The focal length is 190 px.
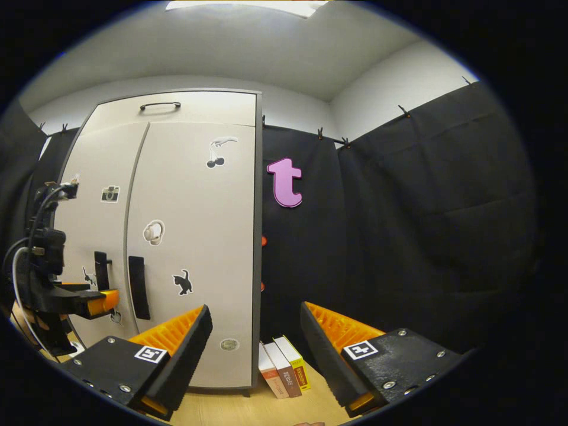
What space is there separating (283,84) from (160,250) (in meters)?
2.399

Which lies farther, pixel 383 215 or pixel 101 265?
pixel 383 215

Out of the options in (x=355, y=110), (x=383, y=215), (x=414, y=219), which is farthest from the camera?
(x=355, y=110)

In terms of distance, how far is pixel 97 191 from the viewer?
9.05 inches

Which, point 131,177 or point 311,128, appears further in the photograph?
point 311,128

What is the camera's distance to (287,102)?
1.779m

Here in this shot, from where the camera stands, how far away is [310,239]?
0.920 meters

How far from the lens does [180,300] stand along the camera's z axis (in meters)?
0.263

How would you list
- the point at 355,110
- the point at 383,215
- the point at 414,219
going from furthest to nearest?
the point at 355,110, the point at 383,215, the point at 414,219

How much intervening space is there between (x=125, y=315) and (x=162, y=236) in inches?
8.41

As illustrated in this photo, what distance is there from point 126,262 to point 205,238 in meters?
0.162

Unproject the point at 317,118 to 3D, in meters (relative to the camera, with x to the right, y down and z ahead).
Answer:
(0.420, -1.200, 1.870)

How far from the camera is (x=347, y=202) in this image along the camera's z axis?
1058 mm

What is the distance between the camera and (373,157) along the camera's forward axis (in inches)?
37.55

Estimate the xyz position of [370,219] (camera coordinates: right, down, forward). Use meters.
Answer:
(0.465, 0.038, 0.939)

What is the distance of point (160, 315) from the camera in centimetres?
23.8

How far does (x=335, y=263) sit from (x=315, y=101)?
7.081 feet

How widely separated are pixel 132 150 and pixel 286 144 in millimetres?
870

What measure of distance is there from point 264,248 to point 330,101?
2.348m

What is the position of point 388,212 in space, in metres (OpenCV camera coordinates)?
(0.526, -0.008, 0.841)

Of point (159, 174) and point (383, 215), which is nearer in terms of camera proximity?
point (159, 174)

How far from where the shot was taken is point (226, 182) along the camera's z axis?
345 mm

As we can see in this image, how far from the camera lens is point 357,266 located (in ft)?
3.002
